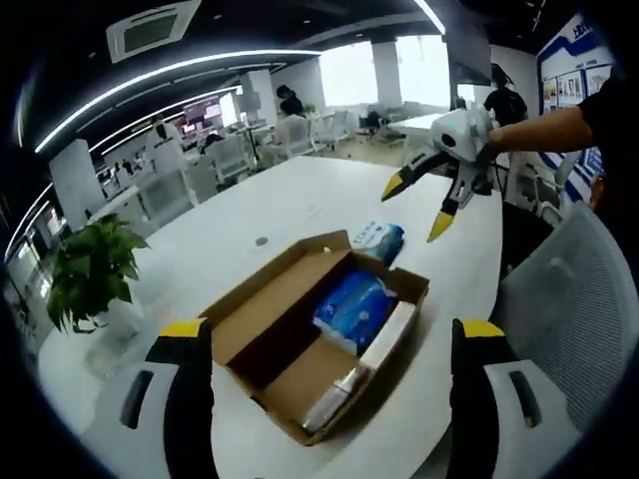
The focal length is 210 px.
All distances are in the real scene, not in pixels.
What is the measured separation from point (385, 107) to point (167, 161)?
4570mm

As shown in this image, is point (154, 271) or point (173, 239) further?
point (173, 239)

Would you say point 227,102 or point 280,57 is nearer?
point 280,57

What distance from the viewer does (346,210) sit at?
669 millimetres

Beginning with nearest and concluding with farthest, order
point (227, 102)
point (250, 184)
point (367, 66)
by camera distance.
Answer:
1. point (250, 184)
2. point (367, 66)
3. point (227, 102)

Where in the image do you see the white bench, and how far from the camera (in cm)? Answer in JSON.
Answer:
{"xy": [300, 200], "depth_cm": 76.7}

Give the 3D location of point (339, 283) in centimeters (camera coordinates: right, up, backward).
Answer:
(1.9, -9.1, -36.6)

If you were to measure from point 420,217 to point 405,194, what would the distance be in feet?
0.51

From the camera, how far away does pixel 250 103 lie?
10.427 feet

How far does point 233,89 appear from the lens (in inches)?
202.11

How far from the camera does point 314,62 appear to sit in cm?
463.8

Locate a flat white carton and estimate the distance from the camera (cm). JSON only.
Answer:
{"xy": [387, 334], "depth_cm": 26.2}

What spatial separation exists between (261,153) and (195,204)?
2155 millimetres

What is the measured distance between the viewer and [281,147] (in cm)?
273.8

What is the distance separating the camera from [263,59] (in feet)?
13.56

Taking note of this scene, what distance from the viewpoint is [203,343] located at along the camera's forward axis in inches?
2.94

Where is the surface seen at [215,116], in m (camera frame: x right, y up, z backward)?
(-1.820, 1.850, -2.657)

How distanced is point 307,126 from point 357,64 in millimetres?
3242

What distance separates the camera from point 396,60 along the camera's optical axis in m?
3.54
